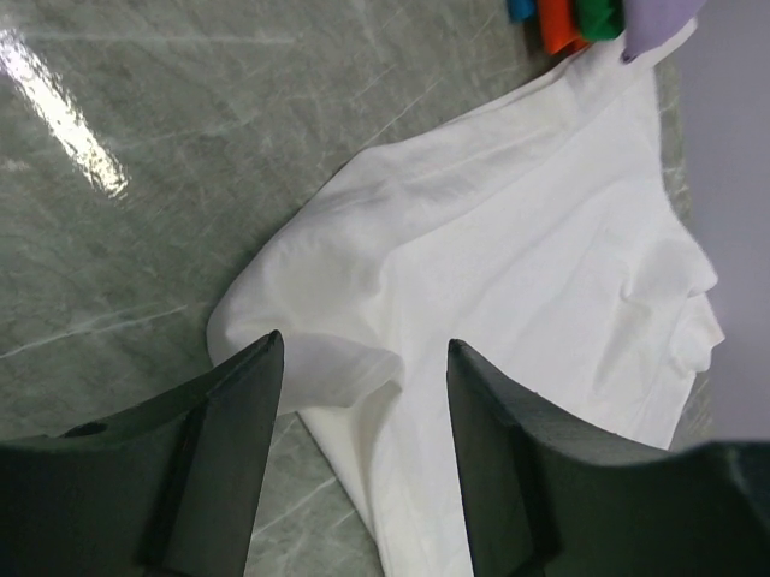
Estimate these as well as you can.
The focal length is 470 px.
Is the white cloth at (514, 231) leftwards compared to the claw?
No

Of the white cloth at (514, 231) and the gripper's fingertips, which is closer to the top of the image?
The white cloth at (514, 231)

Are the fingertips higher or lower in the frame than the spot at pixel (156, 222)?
Lower

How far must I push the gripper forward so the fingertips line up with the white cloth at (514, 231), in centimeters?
16.9 centimeters

